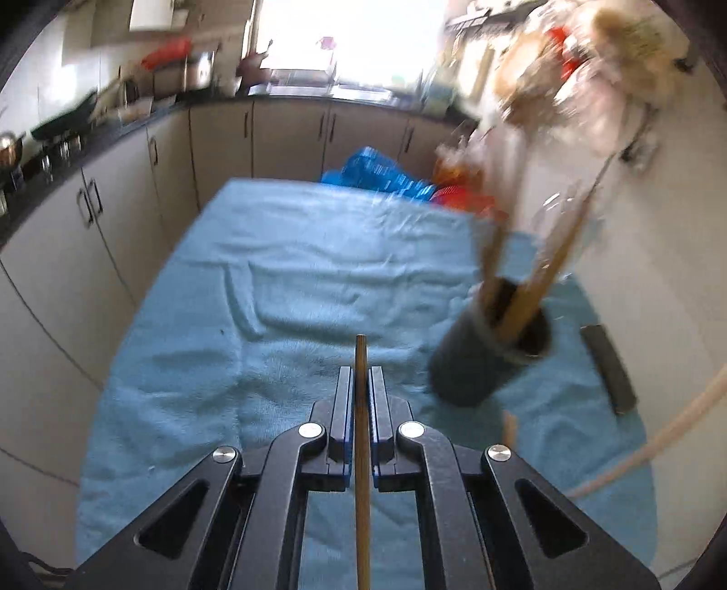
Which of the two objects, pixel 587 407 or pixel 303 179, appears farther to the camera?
pixel 303 179

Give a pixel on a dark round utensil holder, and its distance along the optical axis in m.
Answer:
(489, 357), 0.186 m

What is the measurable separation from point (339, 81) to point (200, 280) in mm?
1678

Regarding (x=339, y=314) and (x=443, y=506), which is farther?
(x=339, y=314)

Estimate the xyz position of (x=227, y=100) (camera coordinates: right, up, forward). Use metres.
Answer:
(-0.643, 0.934, 0.980)

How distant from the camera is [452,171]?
3.509ft

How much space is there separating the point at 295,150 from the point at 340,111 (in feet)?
0.97

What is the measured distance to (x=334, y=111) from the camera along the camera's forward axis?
3.575ft

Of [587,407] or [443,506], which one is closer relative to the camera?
[443,506]

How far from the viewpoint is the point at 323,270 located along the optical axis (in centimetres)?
33.2

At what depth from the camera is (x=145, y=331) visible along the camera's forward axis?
0.22 meters

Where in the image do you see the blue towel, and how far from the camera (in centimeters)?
[291, 282], 30.9 centimeters

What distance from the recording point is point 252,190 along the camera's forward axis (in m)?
0.44

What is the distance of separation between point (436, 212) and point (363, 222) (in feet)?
0.53

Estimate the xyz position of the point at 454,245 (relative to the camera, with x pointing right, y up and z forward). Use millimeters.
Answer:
(147, 80, 431)

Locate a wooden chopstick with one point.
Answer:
(361, 454)

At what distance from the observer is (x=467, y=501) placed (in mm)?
48

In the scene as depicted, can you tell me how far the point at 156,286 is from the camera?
26.2 cm

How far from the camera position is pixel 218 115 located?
1026 mm

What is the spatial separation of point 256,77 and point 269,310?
1.61 meters
